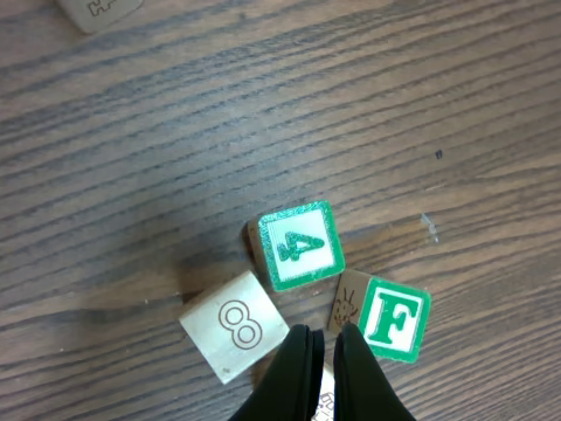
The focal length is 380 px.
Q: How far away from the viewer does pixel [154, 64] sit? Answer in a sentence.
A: The depth is 16.7cm.
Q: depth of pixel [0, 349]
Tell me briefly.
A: 15.1cm or so.
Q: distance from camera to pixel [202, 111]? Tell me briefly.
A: 17.0cm or so.
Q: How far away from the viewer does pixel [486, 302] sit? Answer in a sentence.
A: I'd estimate 19.3cm.
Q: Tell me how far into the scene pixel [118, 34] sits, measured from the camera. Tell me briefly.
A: Close to 16.5cm.
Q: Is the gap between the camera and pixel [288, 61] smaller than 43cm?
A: Yes.
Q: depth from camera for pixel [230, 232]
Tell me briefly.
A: Roughly 17.0cm from the viewpoint.
